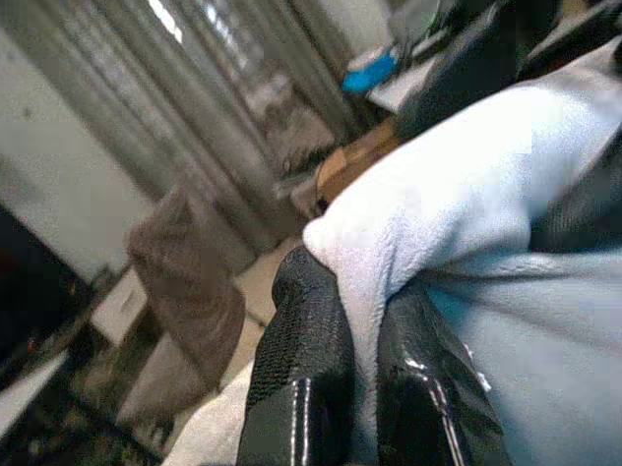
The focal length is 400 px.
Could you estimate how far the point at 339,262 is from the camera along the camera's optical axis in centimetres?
7.5

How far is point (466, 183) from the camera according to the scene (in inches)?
3.26

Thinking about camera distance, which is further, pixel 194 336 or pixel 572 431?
pixel 194 336

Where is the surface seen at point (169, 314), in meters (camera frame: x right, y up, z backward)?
(-0.364, -0.209, -1.036)

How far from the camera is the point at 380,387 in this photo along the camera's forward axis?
0.209 feet

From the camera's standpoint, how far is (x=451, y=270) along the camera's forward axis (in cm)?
8.2

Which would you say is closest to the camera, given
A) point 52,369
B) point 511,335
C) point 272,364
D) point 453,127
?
point 272,364

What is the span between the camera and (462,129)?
0.351 ft

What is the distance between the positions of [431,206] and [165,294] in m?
1.039

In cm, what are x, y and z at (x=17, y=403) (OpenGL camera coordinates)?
(-74.4, -43.3, -102.3)

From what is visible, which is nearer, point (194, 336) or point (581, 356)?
point (581, 356)

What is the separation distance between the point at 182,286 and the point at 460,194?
41.28 inches

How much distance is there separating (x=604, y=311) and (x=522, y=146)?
4.2 cm

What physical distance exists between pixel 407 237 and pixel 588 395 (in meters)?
0.048

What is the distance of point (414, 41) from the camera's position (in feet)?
4.292

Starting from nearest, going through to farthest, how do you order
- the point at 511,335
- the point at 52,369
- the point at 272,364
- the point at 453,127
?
1. the point at 272,364
2. the point at 511,335
3. the point at 453,127
4. the point at 52,369

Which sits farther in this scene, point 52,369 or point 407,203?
point 52,369

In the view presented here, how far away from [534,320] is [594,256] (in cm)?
2.0

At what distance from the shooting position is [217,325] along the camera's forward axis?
1.141m

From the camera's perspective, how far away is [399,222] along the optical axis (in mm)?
74

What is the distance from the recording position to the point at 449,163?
9.0cm

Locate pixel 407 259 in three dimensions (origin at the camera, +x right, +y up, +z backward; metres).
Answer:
(0.017, -0.005, -0.072)

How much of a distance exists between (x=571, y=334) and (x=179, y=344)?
1.089 metres
